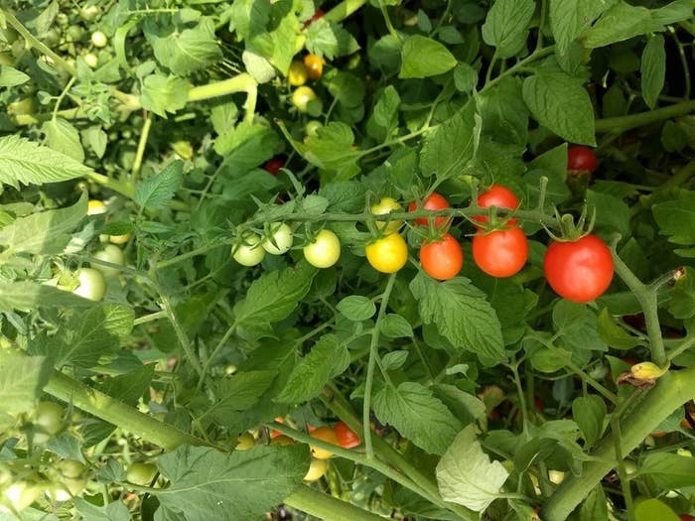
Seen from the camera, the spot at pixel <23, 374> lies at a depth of 30.1 cm.
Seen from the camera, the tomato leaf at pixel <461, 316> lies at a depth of 40.0 cm.
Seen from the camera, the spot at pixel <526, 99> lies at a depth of 42.9 cm.
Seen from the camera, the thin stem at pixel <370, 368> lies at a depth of 40.4 cm.
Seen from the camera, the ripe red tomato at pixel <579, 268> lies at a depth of 36.0 cm.
